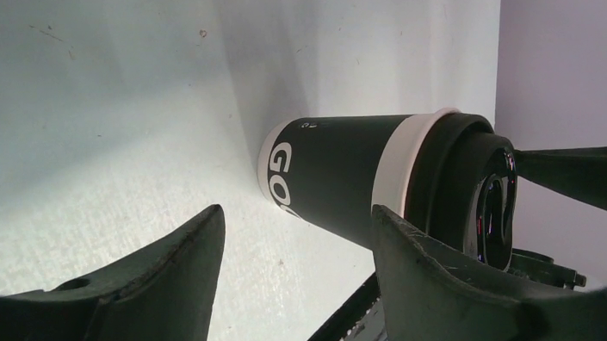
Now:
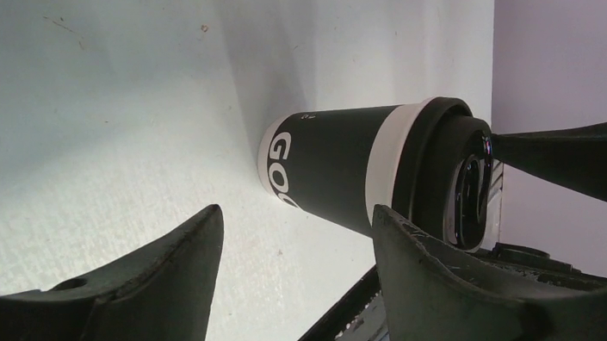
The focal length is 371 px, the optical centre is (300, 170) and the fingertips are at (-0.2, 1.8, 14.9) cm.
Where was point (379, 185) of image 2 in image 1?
[389, 198]
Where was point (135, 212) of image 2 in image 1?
[130, 228]
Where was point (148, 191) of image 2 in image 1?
[144, 206]
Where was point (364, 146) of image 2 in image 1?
[372, 157]
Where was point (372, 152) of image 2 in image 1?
[380, 164]
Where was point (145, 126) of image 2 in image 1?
[141, 138]
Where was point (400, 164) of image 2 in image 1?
[412, 177]
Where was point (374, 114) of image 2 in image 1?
[383, 123]
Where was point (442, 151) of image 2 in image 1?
[462, 170]
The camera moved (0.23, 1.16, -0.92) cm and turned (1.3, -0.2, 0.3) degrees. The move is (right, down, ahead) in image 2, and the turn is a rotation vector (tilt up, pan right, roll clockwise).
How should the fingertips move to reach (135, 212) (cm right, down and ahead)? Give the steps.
Match in image 1: (130, 228)
Lens distortion: small
With the camera's turn undone = (130, 228) rotated by (-1.3, 0.2, -0.3) degrees = (131, 237)
Disparity in y = 237 − 212 = 25 px
Pixels from centre = 237 − 170 = 67 px
Depth = (focal length × move down − pixels from centre × move ahead) ÷ disparity = (371 × 1.16 − 67 × (-0.92)) ÷ 25 = (430.36 − (-61.64)) ÷ 25 = 492 ÷ 25 = 19.7 cm
Right of the camera = (x − centre x) × depth ÷ focal length = (135 − 300) × 19.7 ÷ 371 = -8.8 cm
Down from the camera = (y − centre y) × depth ÷ focal length = (212 − 170) × 19.7 ÷ 371 = 2.2 cm
From the fingertips = (right, down, depth) − fingertips = (-8.8, 2.2, 19.7) − (-0.2, 1.8, 14.9) = (-8.6, 0.4, 4.8) cm
Would closing now pinch that exact spot? no
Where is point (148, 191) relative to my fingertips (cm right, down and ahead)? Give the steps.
Match in image 1: (144, 206)
Lens distortion: small
With the camera's turn undone = (144, 206) rotated by (-1.3, 0.2, -0.3) degrees = (145, 215)
Disparity in y = 215 − 191 = 24 px
Pixels from centre = 215 − 170 = 45 px
Depth = (focal length × move down − pixels from centre × move ahead) ÷ disparity = (371 × 1.16 − 45 × (-0.92)) ÷ 24 = (430.36 − (-41.4)) ÷ 24 = 471.76 ÷ 24 = 19.7 cm
Right of the camera = (x − centre x) × depth ÷ focal length = (148 − 300) × 19.7 ÷ 371 = -8.1 cm
Down from the camera = (y − centre y) × depth ÷ focal length = (191 − 170) × 19.7 ÷ 371 = 1.1 cm
From the fingertips = (right, down, depth) − fingertips = (-8.1, 1.1, 19.7) − (-0.2, 1.8, 14.9) = (-7.9, -0.7, 4.8) cm
Would closing now pinch that exact spot? no
